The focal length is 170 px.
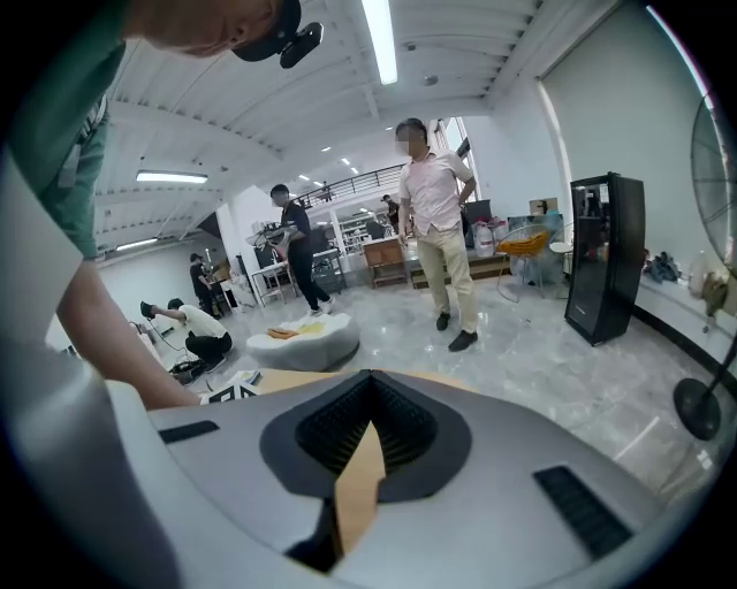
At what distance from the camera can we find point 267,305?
12.030ft

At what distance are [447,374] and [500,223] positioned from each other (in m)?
2.820

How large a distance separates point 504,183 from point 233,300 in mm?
6316

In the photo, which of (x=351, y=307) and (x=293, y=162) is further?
(x=293, y=162)

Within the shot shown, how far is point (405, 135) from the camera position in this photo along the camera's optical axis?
955mm

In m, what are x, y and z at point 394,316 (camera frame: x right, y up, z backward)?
(0.259, -0.369, -1.911)

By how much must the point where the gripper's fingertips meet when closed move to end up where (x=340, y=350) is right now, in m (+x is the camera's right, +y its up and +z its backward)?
(-0.235, -0.467, -1.193)

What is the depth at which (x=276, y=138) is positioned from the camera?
229.1 cm

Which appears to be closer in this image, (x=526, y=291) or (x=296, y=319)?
(x=526, y=291)

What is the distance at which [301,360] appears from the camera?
3.836ft

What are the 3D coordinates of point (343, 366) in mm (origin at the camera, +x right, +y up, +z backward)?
(-221, -664, -1310)

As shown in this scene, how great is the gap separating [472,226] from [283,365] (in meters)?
3.548

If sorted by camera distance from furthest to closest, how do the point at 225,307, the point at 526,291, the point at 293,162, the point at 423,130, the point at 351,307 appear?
the point at 225,307 > the point at 293,162 > the point at 351,307 > the point at 526,291 > the point at 423,130

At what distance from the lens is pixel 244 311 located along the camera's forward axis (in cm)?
358.6

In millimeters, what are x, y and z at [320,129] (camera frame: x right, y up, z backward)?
(-903, 2767, -2433)

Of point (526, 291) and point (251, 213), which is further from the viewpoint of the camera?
point (251, 213)

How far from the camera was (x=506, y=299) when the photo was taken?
1598mm

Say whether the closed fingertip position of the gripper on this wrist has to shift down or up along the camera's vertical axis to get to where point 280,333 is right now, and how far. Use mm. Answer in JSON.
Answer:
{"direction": "down", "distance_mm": 352}

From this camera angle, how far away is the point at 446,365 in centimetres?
105.9

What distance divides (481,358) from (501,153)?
3.450 m

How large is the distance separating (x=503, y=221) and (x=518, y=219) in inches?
34.57

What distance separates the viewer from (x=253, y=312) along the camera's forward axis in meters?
3.375

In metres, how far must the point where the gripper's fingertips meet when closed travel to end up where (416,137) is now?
1.377

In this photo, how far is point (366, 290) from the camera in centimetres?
307.9

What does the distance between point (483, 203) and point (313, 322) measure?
353.3 centimetres

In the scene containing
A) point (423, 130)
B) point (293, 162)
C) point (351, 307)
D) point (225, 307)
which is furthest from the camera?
point (225, 307)

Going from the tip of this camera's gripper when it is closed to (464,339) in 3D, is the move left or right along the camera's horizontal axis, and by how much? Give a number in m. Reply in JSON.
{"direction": "right", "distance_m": 0.693}
